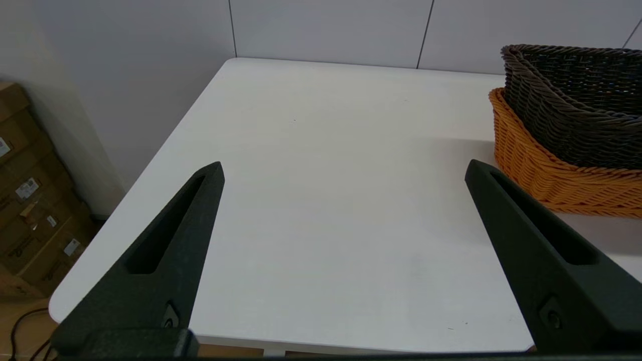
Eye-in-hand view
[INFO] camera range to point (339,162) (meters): 0.444
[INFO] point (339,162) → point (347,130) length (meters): 0.084
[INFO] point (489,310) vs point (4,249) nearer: point (489,310)
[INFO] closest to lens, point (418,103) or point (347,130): point (347,130)
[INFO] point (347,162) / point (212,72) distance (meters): 0.461
